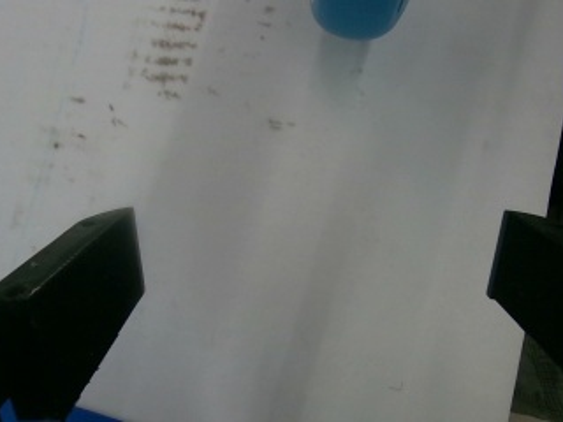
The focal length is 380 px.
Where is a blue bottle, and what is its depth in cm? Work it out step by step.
Pixel: (358, 20)
Edge pixels: (317, 20), (396, 20)
Apparent size = 396 − 317 = 79 px
Real size ≈ 3.8 cm
Distance from the camera = focal length × real size ÷ apparent size = 380 × 3.8 ÷ 79 = 18.3 cm
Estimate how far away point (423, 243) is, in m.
0.214
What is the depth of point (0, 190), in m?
0.233
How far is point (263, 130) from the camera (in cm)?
22.7
